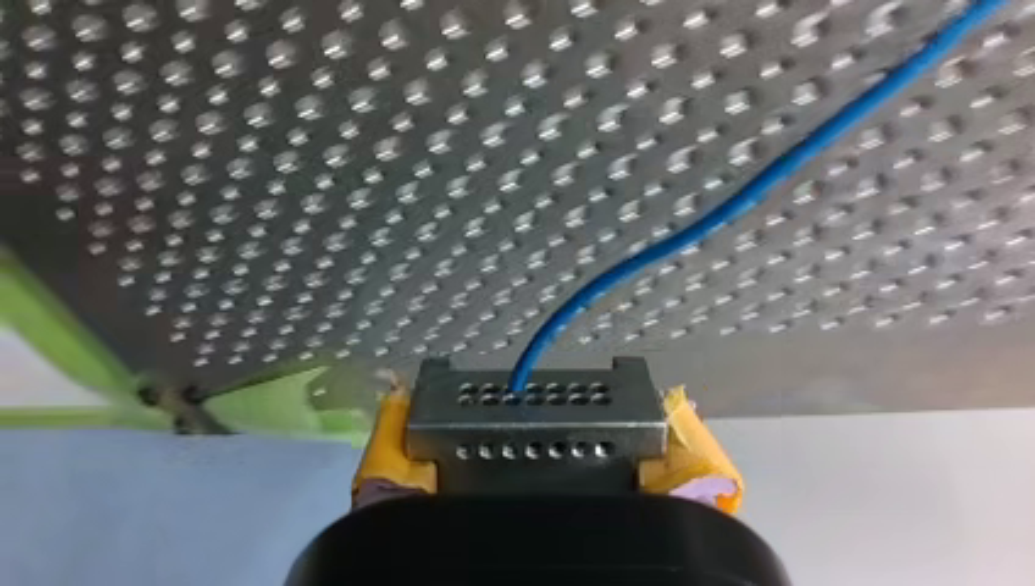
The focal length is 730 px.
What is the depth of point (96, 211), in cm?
30.4
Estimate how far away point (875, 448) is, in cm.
37.6
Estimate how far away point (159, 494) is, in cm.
51.3
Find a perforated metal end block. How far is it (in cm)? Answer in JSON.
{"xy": [555, 438], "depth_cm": 11.5}
